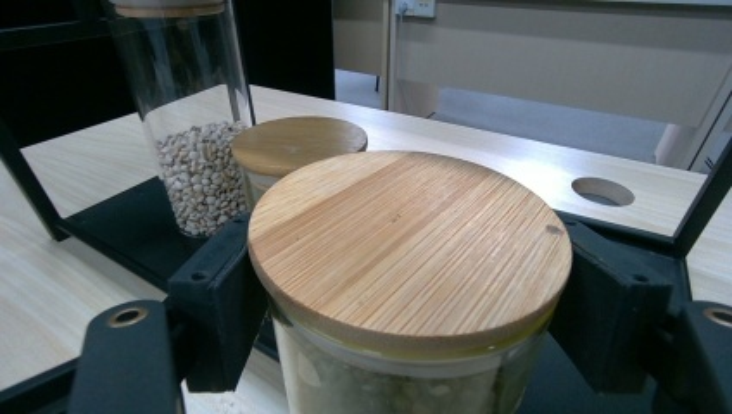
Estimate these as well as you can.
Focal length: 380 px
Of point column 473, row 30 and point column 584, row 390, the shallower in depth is point column 584, row 390.
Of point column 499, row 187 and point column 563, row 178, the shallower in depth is point column 499, row 187.
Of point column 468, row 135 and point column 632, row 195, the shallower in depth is point column 632, row 195.
